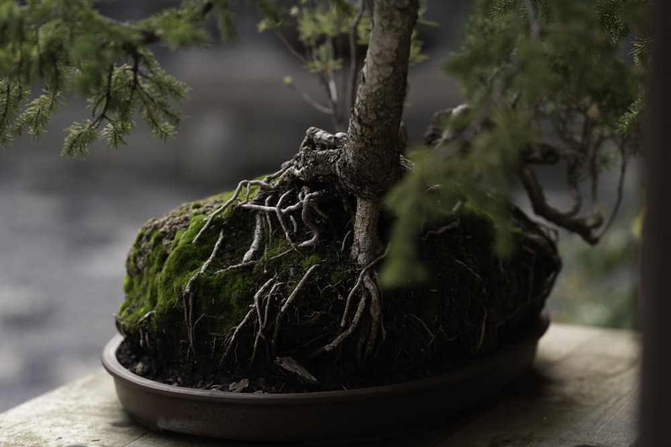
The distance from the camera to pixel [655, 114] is 49.2 centimetres.
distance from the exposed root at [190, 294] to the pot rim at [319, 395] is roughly 11.4 centimetres
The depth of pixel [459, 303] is 69.9 centimetres.
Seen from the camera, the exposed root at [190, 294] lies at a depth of 68.2 centimetres.
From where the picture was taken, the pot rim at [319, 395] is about 64.7 centimetres away.
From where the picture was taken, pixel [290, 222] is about 71.2 centimetres away.
